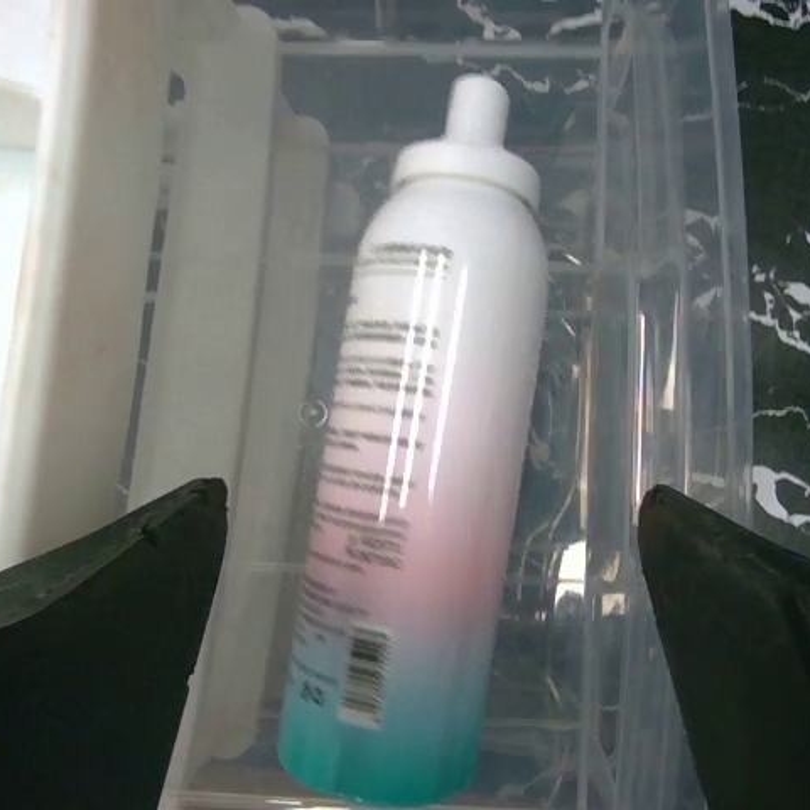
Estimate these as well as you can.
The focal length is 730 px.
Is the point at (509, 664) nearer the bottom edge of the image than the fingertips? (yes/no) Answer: yes
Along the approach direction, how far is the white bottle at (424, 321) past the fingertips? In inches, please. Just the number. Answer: 1
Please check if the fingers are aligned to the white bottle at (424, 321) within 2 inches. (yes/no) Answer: yes
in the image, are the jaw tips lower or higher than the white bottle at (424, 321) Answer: lower
